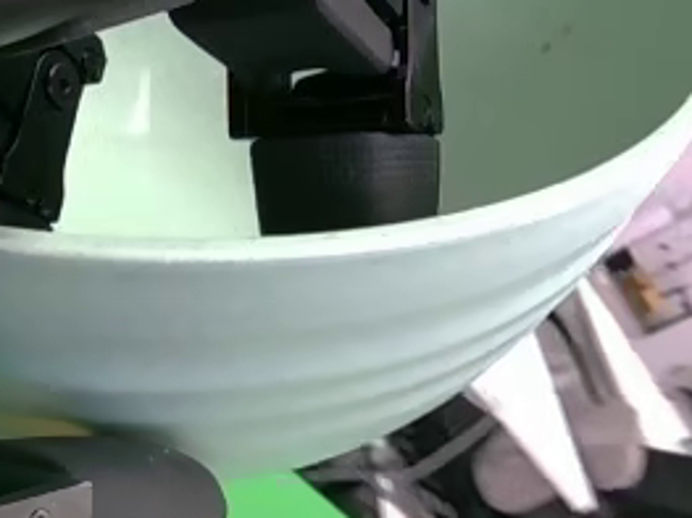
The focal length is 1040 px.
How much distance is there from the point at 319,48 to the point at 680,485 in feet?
6.241

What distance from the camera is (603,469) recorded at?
6.041 feet

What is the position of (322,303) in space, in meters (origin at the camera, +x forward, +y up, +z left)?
(0.133, -0.006, 0.003)

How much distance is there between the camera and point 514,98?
0.891ft

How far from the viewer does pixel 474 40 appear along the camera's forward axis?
0.930ft

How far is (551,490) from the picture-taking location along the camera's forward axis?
6.048ft

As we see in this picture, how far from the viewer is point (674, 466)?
77.20 inches

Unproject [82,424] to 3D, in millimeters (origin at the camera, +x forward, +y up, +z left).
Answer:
(148, -24, 38)

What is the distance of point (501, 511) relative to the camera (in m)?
1.851

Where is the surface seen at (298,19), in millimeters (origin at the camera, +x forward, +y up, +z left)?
(135, 31, 6)

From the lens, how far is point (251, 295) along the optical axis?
12.7 centimetres

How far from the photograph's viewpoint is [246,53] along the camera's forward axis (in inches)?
5.66

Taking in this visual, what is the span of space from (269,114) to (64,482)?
66 millimetres

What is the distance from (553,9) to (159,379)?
0.170m

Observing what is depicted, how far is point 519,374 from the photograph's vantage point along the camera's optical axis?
4.600 feet
